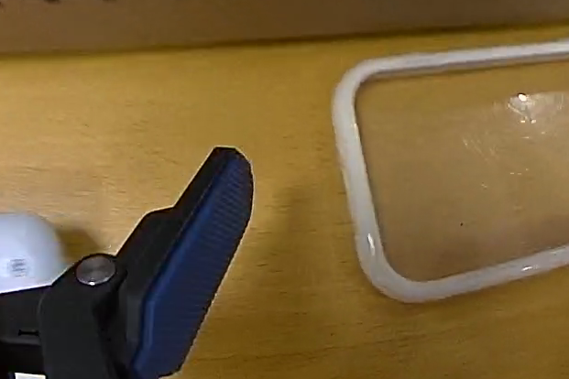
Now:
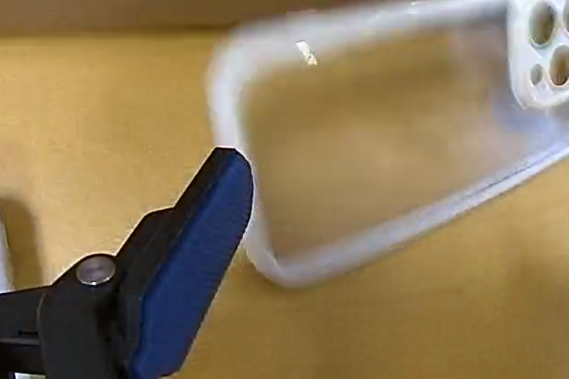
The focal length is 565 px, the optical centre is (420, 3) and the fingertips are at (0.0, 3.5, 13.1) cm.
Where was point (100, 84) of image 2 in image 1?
[175, 105]
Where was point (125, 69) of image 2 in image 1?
[203, 88]
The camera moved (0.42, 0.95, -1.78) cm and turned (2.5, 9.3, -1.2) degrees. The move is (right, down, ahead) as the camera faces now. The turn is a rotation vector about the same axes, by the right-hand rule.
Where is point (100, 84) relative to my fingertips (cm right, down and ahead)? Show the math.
Same point in image 1: (175, 105)
Lens distortion: noticeable, but triangulation still works here
With the camera's turn undone = (175, 105) rotated by (-2.5, -9.3, 1.2) degrees = (51, 135)
Shift in y = 135 - 84 = 51 px
Pixels from centre = 135 - 3 = 132 px
Depth = (focal length * move down - pixels from centre * move ahead) / shift = (565 * 0.95 - 132 * (-1.78)) / 51 = (536.75 - (-234.96)) / 51 = 771.71 / 51 = 15.1 cm
Right of the camera ~ -9.8 cm
Down from the camera ~ 2.5 cm
From the fingertips = (right, down, depth) - fingertips = (-9.8, 2.5, 15.1) - (0.0, 3.5, 13.1) = (-9.8, -1.0, 2.0) cm
Would closing now pinch that exact spot? no
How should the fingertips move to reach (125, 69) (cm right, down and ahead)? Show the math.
Same point in image 1: (203, 88)
Lens distortion: noticeable, but triangulation still works here
With the camera's turn undone = (203, 88) rotated by (-2.5, -9.3, 1.2) degrees = (85, 115)
Shift in y = 115 - 69 = 46 px
Pixels from centre = 115 - 3 = 112 px
Depth = (focal length * move down - pixels from centre * move ahead) / shift = (565 * 0.95 - 112 * (-1.78)) / 46 = (536.75 - (-199.36)) / 46 = 736.11 / 46 = 16.0 cm
Right of the camera ~ -9.3 cm
Down from the camera ~ 2.1 cm
From the fingertips = (right, down, depth) - fingertips = (-9.3, 2.1, 16.0) - (0.0, 3.5, 13.1) = (-9.3, -1.4, 2.9) cm
Would closing now pinch that exact spot? no
